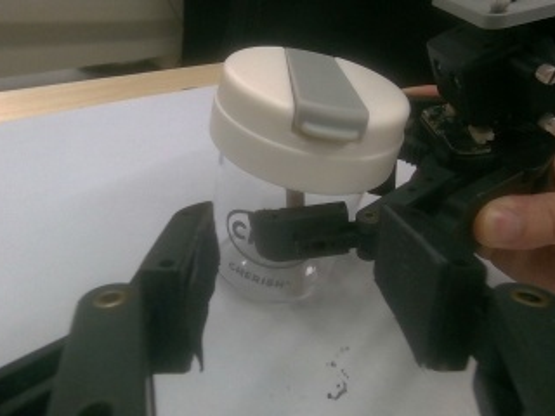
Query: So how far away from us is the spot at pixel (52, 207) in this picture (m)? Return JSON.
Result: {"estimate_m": 0.223}
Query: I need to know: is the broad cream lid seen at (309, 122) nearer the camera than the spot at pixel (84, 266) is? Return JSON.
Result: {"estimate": true}
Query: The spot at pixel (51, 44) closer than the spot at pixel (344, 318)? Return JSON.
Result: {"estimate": false}
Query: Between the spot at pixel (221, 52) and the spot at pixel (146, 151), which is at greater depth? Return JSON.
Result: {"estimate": "spot at pixel (221, 52)"}
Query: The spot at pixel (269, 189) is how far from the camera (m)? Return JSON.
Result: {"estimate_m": 0.150}
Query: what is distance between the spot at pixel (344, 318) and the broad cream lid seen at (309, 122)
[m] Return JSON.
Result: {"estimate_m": 0.123}
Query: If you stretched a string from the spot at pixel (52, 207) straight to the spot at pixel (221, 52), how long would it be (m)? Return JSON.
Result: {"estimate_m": 1.282}
